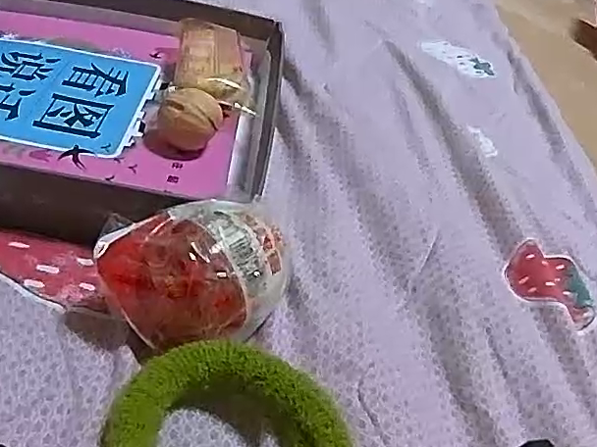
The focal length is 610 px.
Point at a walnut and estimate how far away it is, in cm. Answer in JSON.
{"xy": [189, 115], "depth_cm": 29.7}
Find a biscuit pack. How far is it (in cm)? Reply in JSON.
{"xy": [211, 51], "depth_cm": 34.9}
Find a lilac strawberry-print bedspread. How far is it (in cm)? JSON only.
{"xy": [423, 178], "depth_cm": 34.4}
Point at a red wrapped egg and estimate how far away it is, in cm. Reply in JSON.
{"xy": [192, 272], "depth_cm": 20.0}
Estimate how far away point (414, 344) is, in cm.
24.6
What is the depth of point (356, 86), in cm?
41.5
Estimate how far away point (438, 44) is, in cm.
53.1
